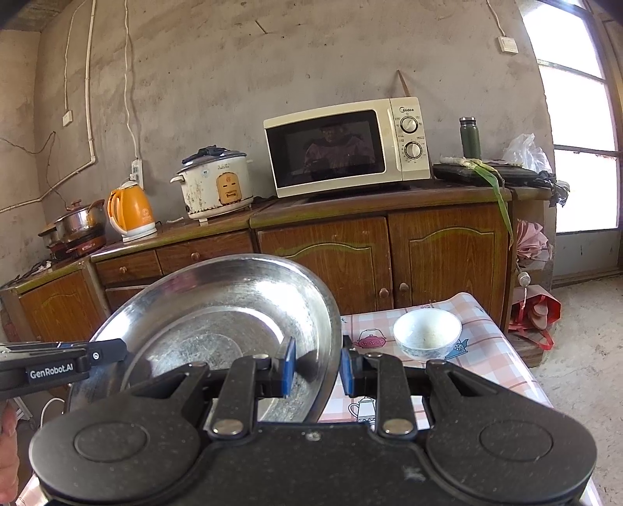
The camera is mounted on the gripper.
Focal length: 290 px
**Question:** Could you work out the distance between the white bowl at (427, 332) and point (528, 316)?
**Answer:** around 0.755 metres

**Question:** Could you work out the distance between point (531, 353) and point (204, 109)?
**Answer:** around 1.766 metres

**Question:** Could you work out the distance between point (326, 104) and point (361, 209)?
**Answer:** around 0.647 metres

